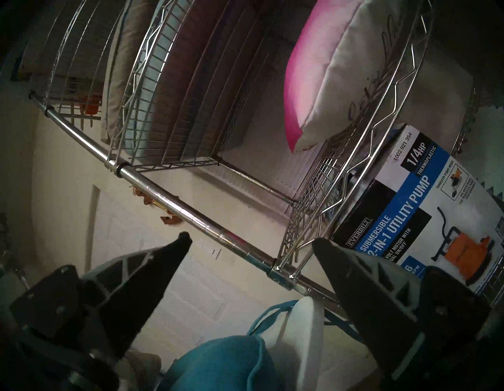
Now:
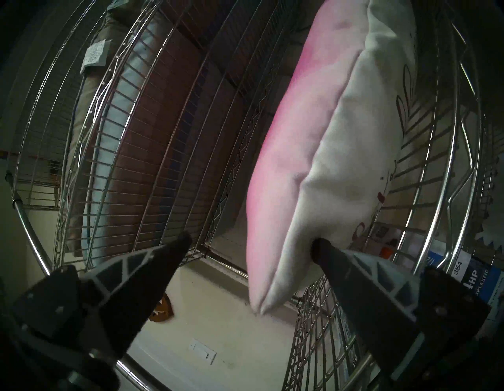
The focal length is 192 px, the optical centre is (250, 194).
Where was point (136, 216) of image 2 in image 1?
[173, 112]
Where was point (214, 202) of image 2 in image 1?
[228, 116]
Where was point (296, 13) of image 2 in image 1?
out of view
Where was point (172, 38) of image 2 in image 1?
out of view
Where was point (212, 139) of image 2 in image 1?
[233, 55]
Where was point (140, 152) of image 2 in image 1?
[182, 56]
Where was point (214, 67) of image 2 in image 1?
out of view
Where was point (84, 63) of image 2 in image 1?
out of view
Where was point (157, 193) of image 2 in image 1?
[189, 95]
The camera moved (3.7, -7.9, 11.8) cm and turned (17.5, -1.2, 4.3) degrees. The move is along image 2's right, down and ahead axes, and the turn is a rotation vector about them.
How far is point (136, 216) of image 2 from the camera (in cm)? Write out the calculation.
Match in image 1: (173, 112)
Lens distortion: too large to triangulate
Estimated depth ≈ 34.4 cm
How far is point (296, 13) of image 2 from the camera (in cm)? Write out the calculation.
Match in image 1: out of view, so can't triangulate
Estimated depth ≈ 62.2 cm
